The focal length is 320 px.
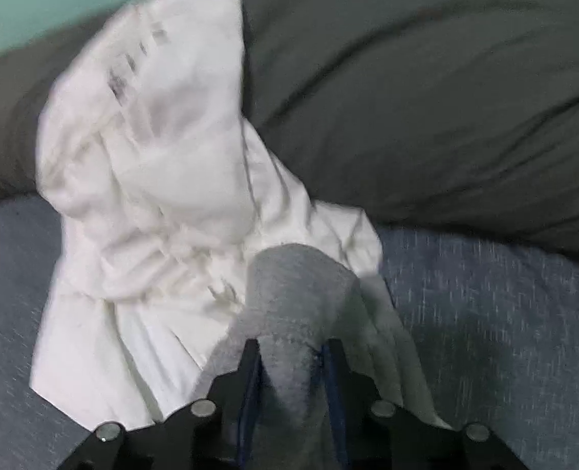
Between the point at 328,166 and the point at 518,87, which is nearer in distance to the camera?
the point at 518,87

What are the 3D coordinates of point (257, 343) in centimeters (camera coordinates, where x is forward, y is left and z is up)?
(10.7, 1.2, -3.9)

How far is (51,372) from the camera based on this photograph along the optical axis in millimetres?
193

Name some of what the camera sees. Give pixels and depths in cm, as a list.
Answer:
- crumpled white shirt (162, 195): 20.1 cm

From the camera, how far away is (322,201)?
0.747ft

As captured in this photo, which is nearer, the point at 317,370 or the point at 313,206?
the point at 317,370

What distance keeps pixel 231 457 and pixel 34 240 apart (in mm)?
387

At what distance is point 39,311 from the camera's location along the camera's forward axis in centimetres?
23.4

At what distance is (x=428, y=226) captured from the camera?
241 millimetres

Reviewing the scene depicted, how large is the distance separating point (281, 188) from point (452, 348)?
15.9 cm

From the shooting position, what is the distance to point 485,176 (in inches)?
6.88

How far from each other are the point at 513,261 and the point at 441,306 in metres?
0.084

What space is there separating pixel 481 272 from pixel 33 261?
451 millimetres

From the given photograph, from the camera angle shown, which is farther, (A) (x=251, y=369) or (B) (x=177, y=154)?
(B) (x=177, y=154)

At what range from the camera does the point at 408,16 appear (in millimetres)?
157

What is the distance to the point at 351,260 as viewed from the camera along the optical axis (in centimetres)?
21.6

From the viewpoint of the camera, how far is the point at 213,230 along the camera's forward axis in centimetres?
21.3

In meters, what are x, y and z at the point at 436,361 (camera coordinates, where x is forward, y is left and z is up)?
(0.180, -0.097, -0.081)
